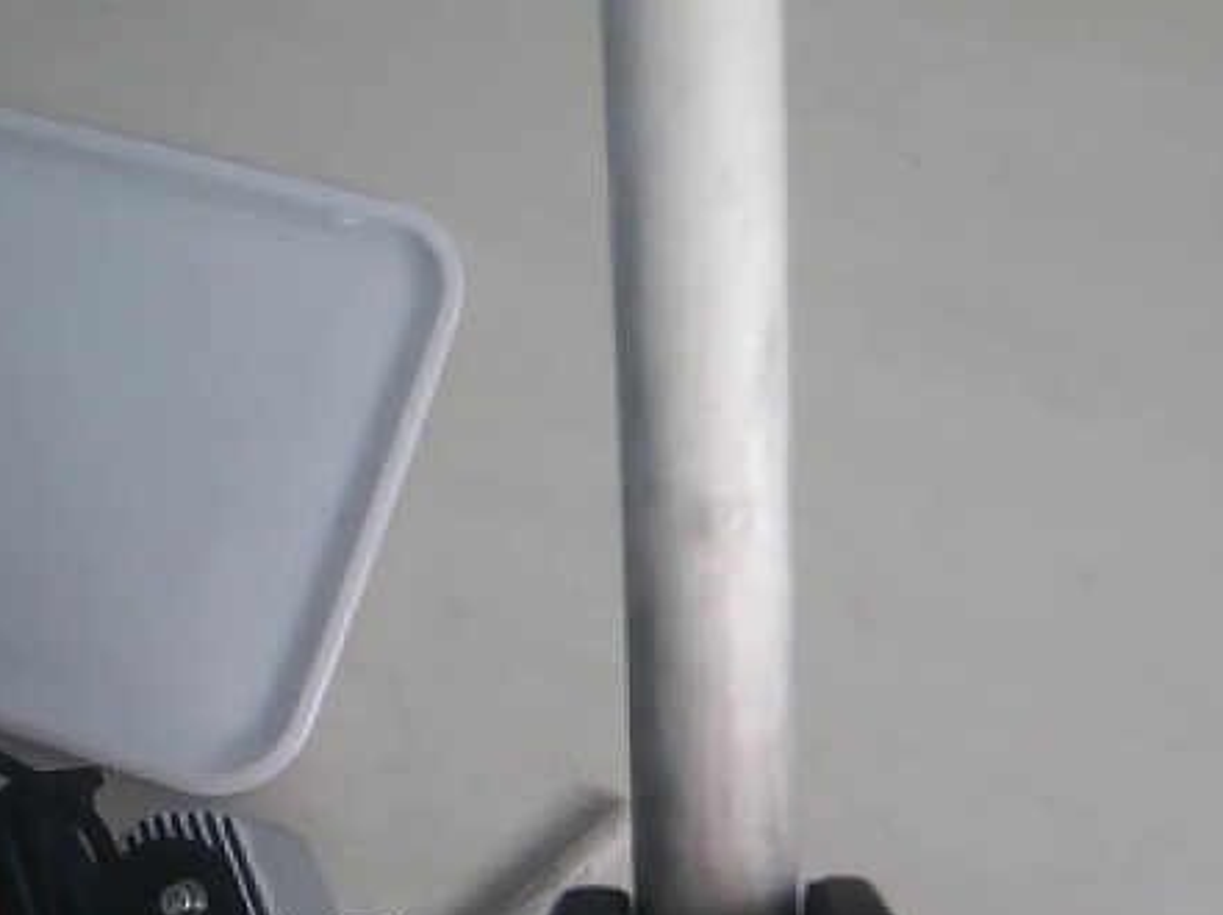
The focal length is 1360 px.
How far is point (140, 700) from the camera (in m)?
0.432
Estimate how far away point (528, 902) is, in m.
0.402
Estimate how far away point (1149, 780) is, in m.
0.385
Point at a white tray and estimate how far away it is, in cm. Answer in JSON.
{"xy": [123, 372], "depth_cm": 45.7}
